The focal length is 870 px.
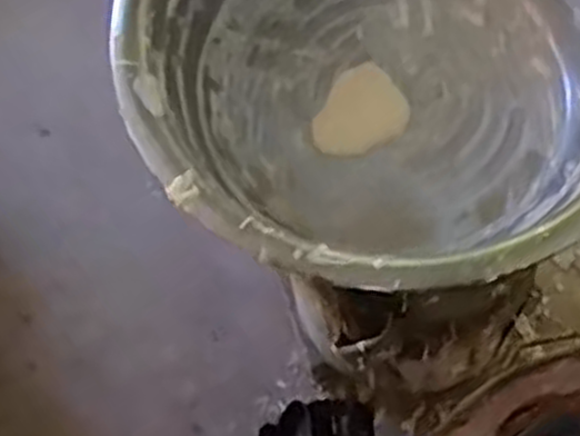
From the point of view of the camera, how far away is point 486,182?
0.965m

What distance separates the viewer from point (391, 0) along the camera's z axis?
3.574 feet

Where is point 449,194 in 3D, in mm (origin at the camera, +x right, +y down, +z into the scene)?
(178, -26, 960)

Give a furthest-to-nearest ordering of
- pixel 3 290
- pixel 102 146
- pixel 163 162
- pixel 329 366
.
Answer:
pixel 102 146, pixel 3 290, pixel 329 366, pixel 163 162

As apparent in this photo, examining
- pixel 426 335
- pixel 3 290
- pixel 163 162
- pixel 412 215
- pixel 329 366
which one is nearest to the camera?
pixel 163 162

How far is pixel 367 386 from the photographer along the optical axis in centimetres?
139.1

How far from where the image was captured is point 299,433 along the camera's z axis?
50.99 inches

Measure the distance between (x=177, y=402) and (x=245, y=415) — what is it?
0.363 feet

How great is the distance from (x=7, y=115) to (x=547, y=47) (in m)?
1.173

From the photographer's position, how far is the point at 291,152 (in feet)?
3.341

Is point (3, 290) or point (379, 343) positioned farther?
point (3, 290)

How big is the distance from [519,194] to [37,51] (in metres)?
1.199

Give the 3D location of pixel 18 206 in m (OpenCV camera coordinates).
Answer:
(-0.507, -0.028, 1.759)

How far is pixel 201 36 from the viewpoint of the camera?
3.295ft

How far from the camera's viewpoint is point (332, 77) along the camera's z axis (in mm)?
1037

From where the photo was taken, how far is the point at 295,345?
4.853ft

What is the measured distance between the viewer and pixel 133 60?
868mm

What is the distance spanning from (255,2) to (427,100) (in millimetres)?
242

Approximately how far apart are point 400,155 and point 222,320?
0.635 meters

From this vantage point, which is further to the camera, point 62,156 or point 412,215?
point 62,156

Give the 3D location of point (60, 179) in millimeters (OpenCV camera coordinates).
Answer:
(-436, -79, 1772)

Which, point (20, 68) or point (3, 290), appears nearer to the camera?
point (3, 290)

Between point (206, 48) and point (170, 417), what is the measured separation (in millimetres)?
707
